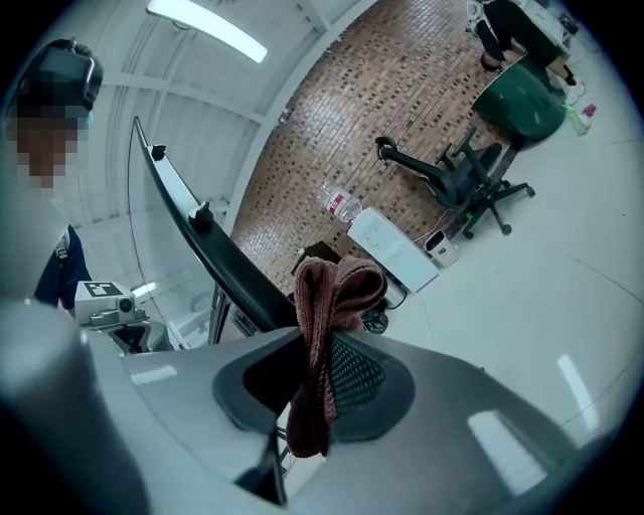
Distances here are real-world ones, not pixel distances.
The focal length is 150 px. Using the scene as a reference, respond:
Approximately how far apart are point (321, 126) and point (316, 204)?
0.843 metres

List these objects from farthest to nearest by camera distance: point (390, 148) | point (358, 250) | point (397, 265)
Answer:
point (358, 250), point (397, 265), point (390, 148)

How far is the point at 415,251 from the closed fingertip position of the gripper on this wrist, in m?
1.111

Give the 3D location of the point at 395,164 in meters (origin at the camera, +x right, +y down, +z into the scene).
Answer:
(0.666, -0.808, 1.119)

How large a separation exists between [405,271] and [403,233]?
0.276 meters

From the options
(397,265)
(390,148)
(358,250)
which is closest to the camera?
(390,148)

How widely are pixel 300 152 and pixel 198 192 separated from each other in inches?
66.44

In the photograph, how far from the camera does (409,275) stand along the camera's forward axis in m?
1.036

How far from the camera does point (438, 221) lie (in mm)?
1094

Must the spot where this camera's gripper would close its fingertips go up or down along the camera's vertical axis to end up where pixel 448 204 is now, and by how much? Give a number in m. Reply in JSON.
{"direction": "up", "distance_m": 0.385}

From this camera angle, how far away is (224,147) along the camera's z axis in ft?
5.496

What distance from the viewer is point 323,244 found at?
1.551m

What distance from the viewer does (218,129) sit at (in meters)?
1.388

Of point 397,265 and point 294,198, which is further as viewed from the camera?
point 294,198

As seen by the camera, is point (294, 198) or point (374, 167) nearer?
point (374, 167)

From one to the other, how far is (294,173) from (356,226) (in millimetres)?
1015

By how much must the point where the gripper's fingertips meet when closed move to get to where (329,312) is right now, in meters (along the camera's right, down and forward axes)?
(0.014, -0.016, -0.008)

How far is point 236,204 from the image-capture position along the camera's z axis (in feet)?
7.021

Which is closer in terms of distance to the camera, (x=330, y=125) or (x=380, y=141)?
(x=380, y=141)

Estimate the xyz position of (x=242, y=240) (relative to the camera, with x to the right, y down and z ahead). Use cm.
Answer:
(-122.0, -26.4, 225.5)

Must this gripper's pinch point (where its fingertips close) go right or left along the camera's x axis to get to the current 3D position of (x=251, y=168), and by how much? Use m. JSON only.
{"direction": "left", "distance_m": 0.944}

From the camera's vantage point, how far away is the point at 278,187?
1711 mm

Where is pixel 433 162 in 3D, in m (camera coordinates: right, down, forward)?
(0.954, -0.796, 0.975)

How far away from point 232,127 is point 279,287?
92.97 inches

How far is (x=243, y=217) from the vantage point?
2118 millimetres

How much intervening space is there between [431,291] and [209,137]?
282.9 centimetres

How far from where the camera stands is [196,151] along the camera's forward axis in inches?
54.37
